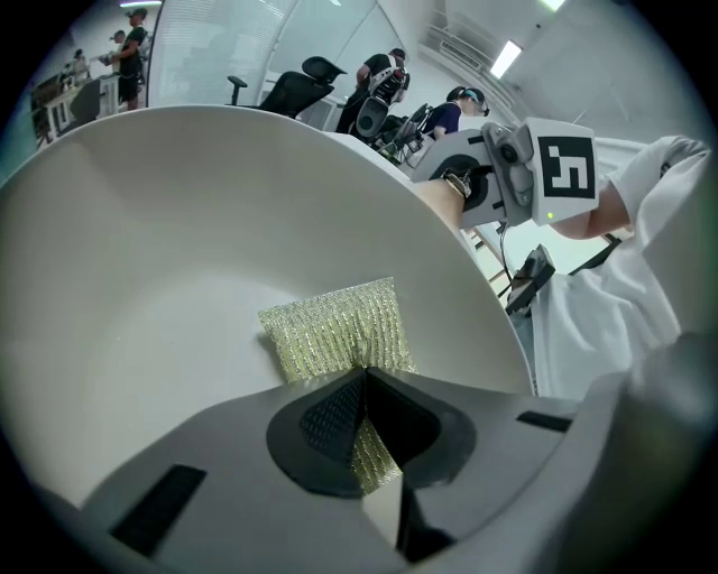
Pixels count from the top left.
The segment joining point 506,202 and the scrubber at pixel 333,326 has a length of 20.3cm.
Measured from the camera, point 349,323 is 11.7cm away.
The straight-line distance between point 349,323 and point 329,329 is 1.5cm.
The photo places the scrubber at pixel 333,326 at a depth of 11.6cm.
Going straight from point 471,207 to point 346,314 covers 15.5cm.
